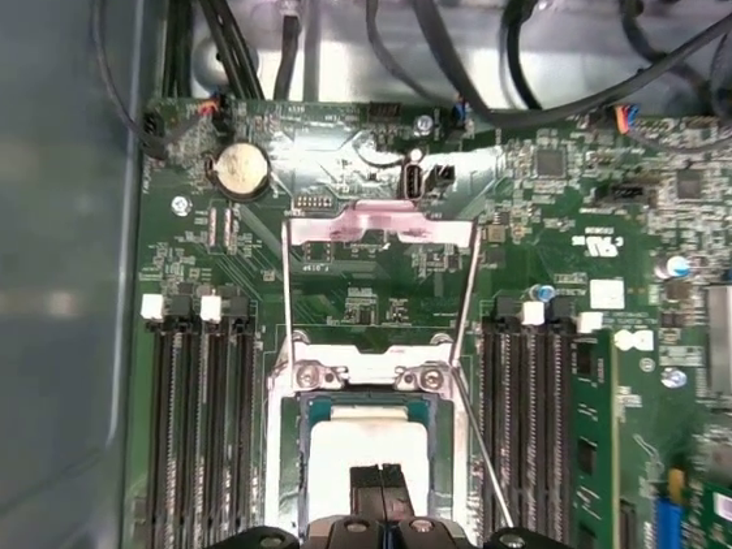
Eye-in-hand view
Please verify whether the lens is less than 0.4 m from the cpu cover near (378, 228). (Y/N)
Y.
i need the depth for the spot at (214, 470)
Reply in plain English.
The estimated depth of the spot at (214, 470) from the camera is 0.189 m.
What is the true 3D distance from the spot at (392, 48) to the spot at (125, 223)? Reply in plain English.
A straight line from the spot at (392, 48) to the spot at (125, 223) would be 0.133 m long.
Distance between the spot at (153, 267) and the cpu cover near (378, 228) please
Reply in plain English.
The spot at (153, 267) and the cpu cover near (378, 228) sit about 0.097 m from each other.
